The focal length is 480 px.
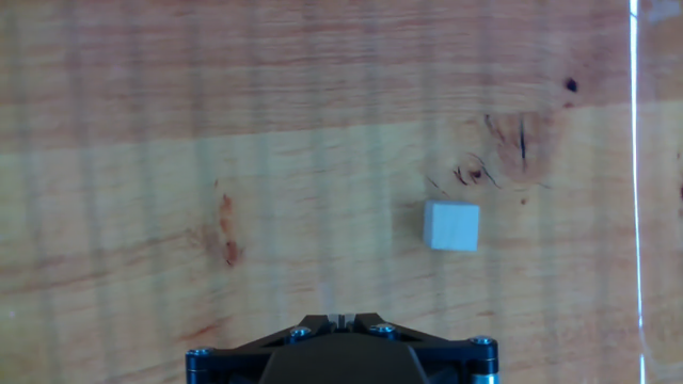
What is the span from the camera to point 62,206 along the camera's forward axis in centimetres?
33.6

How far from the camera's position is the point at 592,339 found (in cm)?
36.0

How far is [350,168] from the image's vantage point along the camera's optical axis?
1.119 ft

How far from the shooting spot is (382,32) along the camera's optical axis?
332mm

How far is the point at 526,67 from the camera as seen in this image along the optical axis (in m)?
0.34

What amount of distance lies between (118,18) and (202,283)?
0.621ft

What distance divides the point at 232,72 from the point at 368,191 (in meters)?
0.12

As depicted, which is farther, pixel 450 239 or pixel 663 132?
pixel 663 132

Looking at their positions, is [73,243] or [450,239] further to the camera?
[73,243]

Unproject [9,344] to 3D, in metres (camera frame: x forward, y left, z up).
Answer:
(0.344, 0.241, -0.104)

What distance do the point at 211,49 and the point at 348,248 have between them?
16.7 centimetres

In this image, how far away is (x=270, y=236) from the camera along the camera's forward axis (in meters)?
0.34

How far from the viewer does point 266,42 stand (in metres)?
0.33

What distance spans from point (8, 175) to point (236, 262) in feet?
0.55

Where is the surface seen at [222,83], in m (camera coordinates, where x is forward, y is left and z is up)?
(0.332, 0.085, 0.079)

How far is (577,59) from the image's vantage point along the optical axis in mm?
339

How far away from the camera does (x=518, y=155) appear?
1.129 ft

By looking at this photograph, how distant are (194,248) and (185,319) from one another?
5.3 centimetres

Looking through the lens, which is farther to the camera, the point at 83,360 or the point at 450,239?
the point at 83,360

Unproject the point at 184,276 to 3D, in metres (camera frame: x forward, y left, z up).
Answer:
(0.344, 0.115, -0.056)

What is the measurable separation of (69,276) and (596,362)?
38.8 centimetres
